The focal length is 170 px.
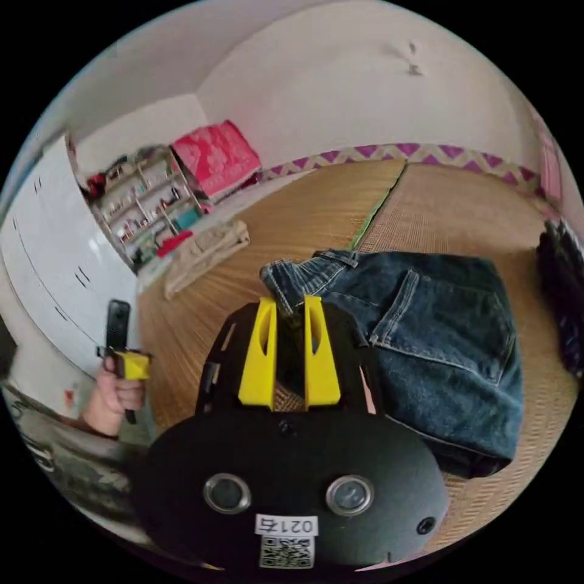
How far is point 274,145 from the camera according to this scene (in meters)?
2.044

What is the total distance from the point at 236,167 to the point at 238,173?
0.337ft

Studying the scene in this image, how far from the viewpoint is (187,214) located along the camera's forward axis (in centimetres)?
235.4

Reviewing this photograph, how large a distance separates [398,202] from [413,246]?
35.1cm

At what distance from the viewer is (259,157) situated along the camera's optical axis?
7.658ft

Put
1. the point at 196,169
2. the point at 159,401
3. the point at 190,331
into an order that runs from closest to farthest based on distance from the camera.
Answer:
the point at 159,401
the point at 190,331
the point at 196,169

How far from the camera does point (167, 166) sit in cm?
185.7

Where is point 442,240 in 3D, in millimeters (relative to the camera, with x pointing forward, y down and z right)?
(362, -157, 414)

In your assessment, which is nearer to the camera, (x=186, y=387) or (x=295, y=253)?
(x=186, y=387)

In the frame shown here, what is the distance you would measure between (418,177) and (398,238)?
0.865 meters

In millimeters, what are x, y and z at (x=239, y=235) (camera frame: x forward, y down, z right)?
(740, -283, -253)

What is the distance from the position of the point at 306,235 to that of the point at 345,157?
6.289 ft

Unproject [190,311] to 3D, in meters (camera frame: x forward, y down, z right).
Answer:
(0.514, 0.049, -0.345)

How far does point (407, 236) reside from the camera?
419 mm

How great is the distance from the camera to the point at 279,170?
2347 mm

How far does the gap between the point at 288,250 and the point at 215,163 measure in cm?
270.0

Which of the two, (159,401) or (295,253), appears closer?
(159,401)

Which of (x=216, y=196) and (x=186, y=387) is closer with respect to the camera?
(x=186, y=387)

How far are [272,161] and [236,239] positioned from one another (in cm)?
248.4

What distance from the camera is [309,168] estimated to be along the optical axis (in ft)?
6.739

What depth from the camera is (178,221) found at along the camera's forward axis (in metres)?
2.300

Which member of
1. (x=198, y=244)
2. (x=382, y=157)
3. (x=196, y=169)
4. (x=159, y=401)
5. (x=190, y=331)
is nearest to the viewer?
(x=159, y=401)

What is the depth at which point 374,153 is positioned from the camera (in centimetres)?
141.0
